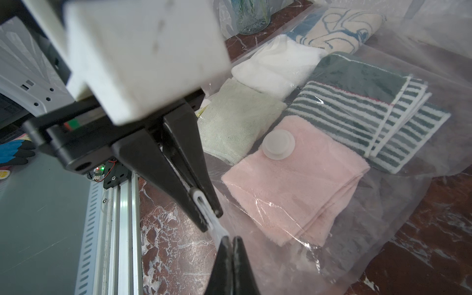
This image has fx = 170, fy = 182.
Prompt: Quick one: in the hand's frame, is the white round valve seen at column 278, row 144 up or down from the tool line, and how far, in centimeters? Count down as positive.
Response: 3.1

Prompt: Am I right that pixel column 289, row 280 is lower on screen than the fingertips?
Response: Yes.

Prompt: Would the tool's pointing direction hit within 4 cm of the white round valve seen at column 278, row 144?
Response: No.

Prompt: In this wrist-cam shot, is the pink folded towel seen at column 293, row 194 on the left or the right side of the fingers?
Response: right

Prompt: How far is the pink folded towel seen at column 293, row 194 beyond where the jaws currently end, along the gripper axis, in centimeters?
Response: 12.2

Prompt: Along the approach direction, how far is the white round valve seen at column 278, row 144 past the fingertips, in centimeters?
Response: 19.1

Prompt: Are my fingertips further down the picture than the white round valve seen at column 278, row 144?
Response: Yes.

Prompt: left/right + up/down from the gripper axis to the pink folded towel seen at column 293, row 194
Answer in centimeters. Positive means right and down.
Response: (8.7, 7.2)

